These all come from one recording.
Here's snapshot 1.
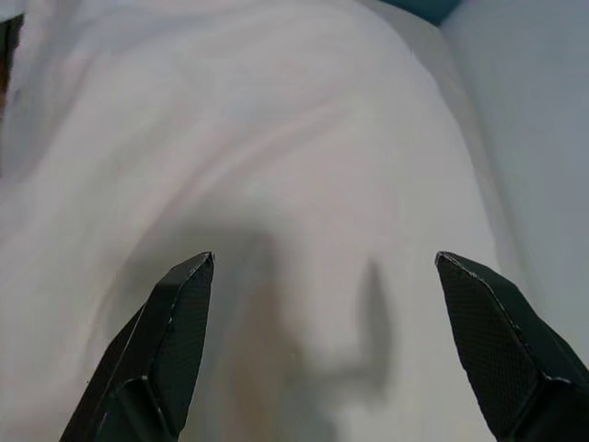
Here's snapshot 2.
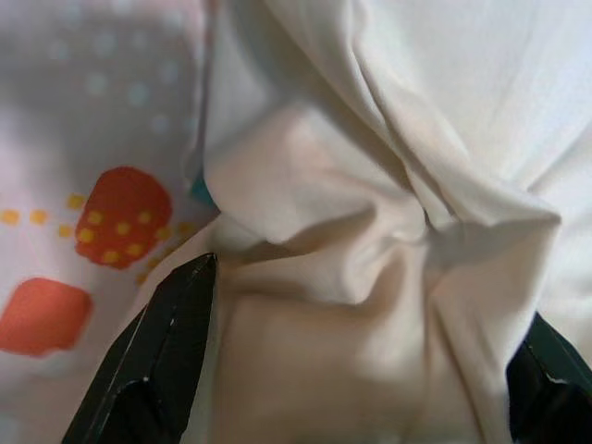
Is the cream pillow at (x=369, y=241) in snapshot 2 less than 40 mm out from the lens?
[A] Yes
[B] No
[B] No
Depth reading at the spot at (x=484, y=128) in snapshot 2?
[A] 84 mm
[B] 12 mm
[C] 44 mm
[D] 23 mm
[A] 84 mm
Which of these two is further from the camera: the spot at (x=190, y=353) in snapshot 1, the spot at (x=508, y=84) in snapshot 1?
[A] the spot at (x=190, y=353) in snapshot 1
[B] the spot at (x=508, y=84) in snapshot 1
[B] the spot at (x=508, y=84) in snapshot 1
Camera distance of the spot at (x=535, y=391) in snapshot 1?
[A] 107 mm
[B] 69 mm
[B] 69 mm
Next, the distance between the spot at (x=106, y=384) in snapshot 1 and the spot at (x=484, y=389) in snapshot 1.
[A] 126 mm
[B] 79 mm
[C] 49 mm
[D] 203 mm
[B] 79 mm
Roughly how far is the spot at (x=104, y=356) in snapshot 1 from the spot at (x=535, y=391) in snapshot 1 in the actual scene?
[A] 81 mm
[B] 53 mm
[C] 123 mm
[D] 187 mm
[A] 81 mm
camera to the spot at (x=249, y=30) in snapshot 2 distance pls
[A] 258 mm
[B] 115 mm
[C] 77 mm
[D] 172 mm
[C] 77 mm
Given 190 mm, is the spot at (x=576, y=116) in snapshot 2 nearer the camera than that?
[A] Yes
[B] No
[A] Yes
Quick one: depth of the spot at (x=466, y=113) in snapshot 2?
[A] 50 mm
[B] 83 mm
[B] 83 mm
